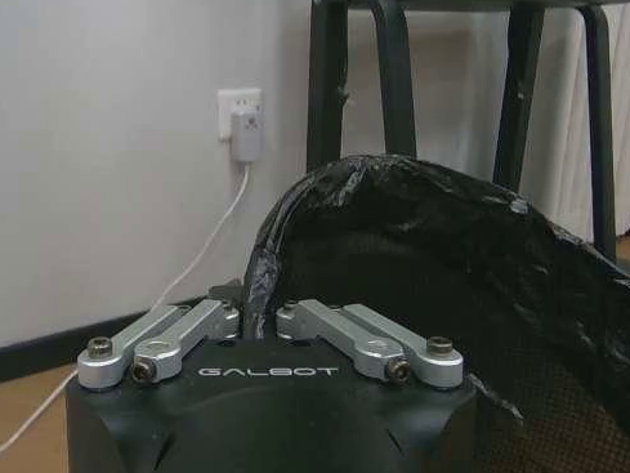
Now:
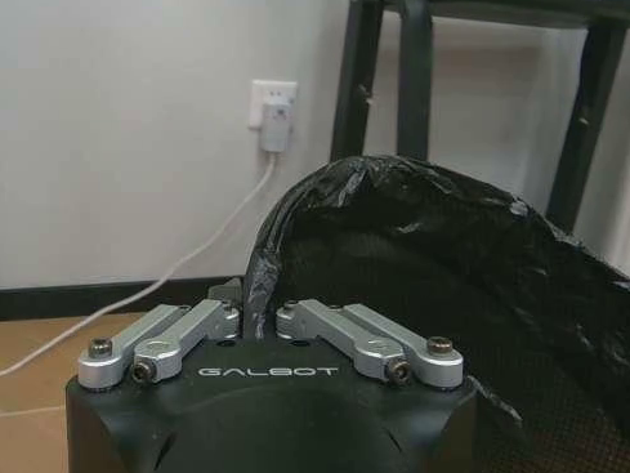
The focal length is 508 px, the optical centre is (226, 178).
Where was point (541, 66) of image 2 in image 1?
[472, 48]
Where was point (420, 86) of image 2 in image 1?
[403, 84]
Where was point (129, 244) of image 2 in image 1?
[110, 279]
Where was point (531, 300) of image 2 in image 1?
moved
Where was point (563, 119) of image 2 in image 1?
[494, 95]
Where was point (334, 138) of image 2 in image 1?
[311, 141]
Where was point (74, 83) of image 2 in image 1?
[33, 116]
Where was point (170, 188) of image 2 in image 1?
[147, 214]
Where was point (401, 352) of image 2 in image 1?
moved
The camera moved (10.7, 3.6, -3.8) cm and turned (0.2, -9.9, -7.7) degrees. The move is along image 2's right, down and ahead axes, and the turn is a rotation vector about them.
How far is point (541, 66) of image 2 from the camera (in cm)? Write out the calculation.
In image 1: (472, 48)
Lens distortion: small
Without the rotation = (472, 48) rotated by (-0.2, 9.9, 7.7) degrees = (609, 80)
Parallax in x = 609 - 541 = 68 px
Pixels from centre = 609 - 226 = 383 px
Depth = (focal length * move right - pixels from centre * move ahead) / parallax = (508 * 10.7 - 383 * (-3.8)) / 68 = (5435.6 - (-1455.4)) / 68 = 6891 / 68 = 101.3 cm
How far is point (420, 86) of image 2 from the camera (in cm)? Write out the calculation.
In image 1: (403, 84)
Lens distortion: small
Without the rotation = (403, 84) rotated by (-0.2, 9.9, 7.7) degrees = (521, 111)
Parallax in x = 521 - 420 = 101 px
Pixels from centre = 521 - 226 = 295 px
Depth = (focal length * move right - pixels from centre * move ahead) / parallax = (508 * 10.7 - 295 * (-3.8)) / 101 = (5435.6 - (-1121)) / 101 = 6556.6 / 101 = 64.9 cm
